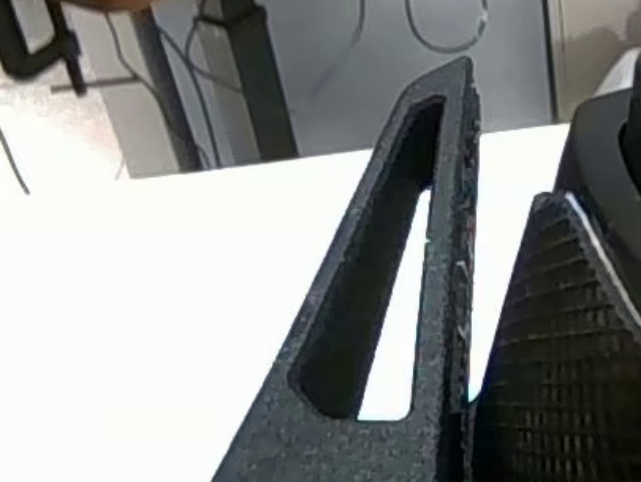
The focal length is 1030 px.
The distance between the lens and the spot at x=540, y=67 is 1804 mm.
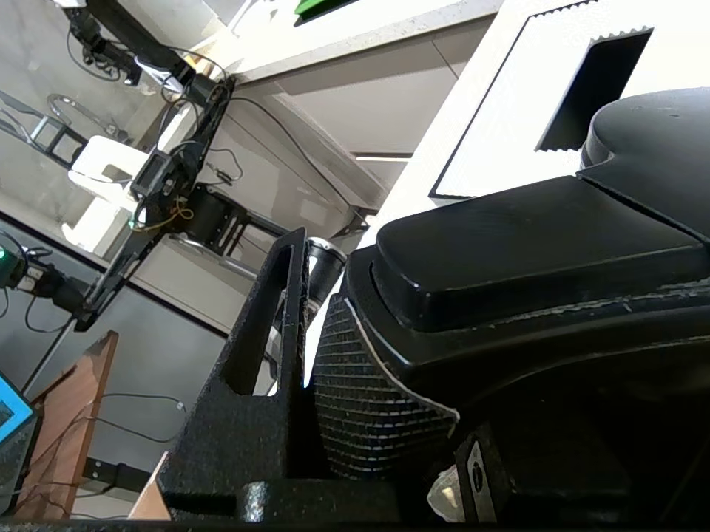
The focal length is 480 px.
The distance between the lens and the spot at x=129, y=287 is 1577 mm.
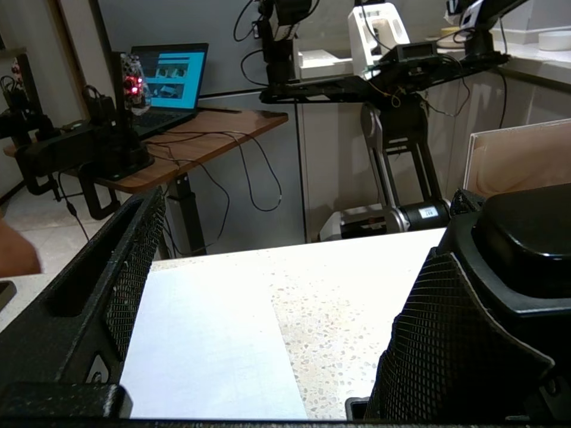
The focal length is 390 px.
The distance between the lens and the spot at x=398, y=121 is 1211 mm.
